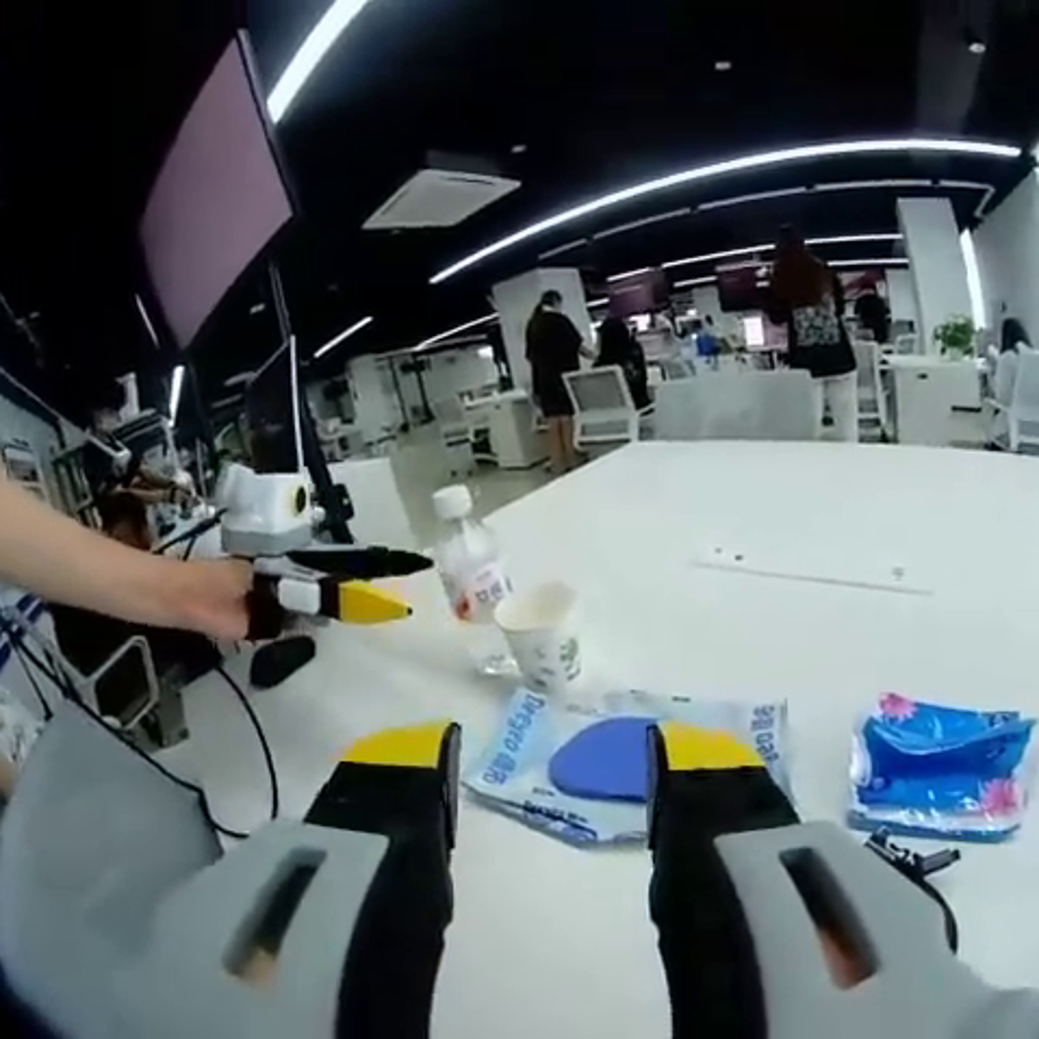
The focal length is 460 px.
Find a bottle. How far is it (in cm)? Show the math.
Position in the image: (467, 556)
Edges: (445, 591), (503, 572)
Size in the image = √((503 - 445)² + (591 - 572)²) = 61 px
True size ≈ 5.3 cm
Distance from the camera = focal length × true size / size in the image = 460 × 5.3 / 61 = 40.0 cm
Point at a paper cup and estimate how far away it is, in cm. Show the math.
Position in the image: (534, 617)
Edges: (534, 588), (542, 691)
Size in the image = √((542 - 534)² + (691 - 588)²) = 103 px
True size ≈ 8.9 cm
Distance from the camera = focal length × true size / size in the image = 460 × 8.9 / 103 = 39.7 cm
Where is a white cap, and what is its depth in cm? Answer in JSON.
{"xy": [452, 502], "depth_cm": 37.9}
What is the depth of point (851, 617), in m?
0.362
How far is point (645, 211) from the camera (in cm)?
431.5
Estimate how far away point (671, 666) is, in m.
0.375
